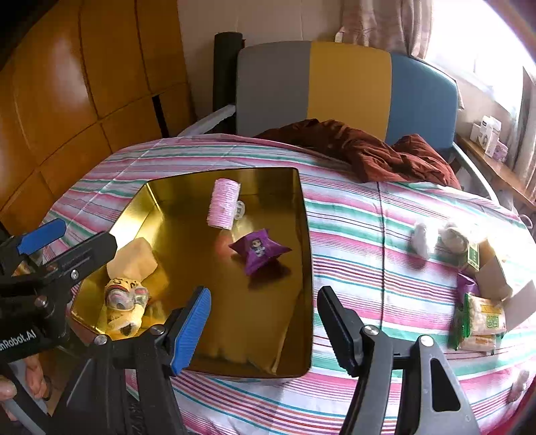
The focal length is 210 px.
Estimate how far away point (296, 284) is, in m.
0.231
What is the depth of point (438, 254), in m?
0.239
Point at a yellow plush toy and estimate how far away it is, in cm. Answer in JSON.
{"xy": [123, 301], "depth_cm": 16.8}
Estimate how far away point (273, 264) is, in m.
0.253
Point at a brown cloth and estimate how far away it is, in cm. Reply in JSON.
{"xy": [385, 154], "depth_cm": 35.1}
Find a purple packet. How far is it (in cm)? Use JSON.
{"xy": [259, 251], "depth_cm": 22.6}
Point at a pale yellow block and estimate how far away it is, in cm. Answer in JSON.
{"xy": [133, 259], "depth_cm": 22.4}
